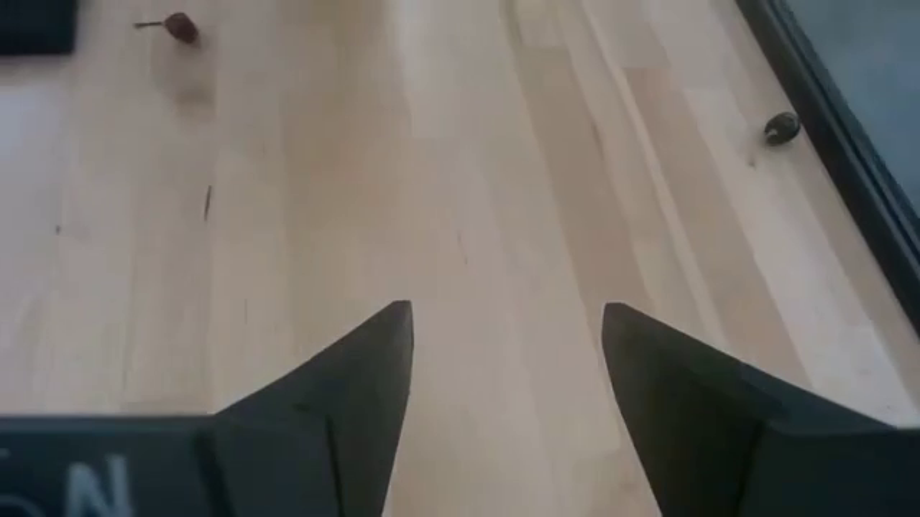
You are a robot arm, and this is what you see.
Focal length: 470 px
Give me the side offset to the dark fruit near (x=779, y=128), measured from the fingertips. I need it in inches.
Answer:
9.8 inches right
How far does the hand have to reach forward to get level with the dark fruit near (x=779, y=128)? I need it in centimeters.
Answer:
Approximately 29.2 centimeters
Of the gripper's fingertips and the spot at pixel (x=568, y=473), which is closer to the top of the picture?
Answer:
The gripper's fingertips
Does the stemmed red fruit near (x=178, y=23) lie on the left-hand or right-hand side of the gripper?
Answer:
Left
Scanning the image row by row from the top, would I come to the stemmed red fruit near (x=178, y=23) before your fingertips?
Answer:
Yes
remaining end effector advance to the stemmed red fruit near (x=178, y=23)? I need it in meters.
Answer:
Approximately 0.290 meters
